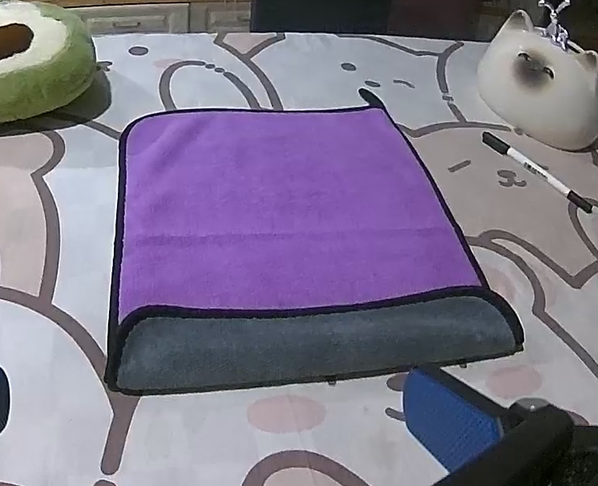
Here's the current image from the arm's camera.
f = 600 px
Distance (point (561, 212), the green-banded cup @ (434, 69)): can't see any green-banded cup
avocado plush (x, y): (12, 73)
